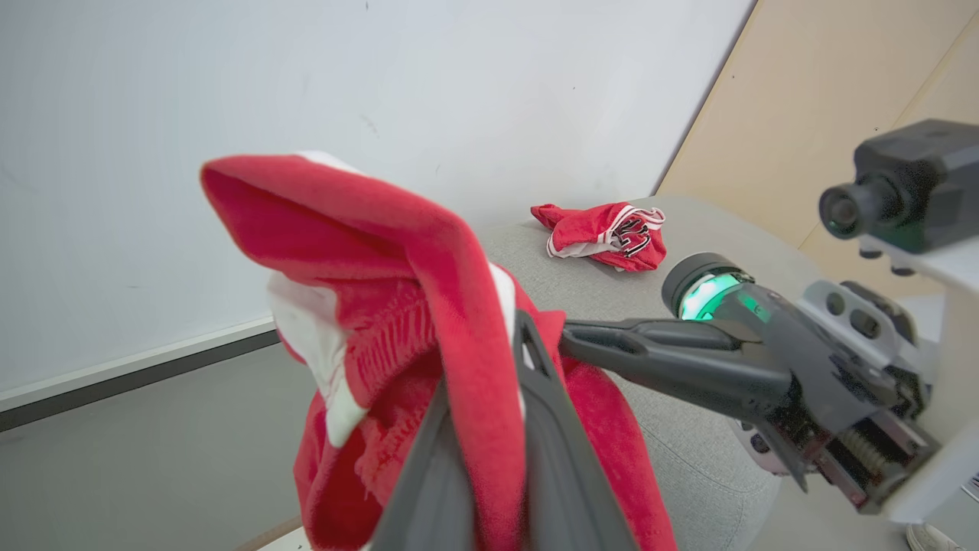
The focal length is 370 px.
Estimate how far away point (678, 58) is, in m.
1.185
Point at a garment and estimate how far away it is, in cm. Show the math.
Pixel: (609, 232)
Opposite edges: (548, 238), (660, 236)
Size in the image = sqrt((660 - 548)**2 + (238 - 236)**2) = 112 px
Actual size ~ 17.9 cm
Depth = focal length * actual size / size in the image = 370 * 17.9 / 112 = 59.1 cm
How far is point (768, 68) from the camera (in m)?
1.275
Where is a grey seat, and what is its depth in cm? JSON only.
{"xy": [719, 490], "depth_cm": 38.3}
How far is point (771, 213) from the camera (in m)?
1.386
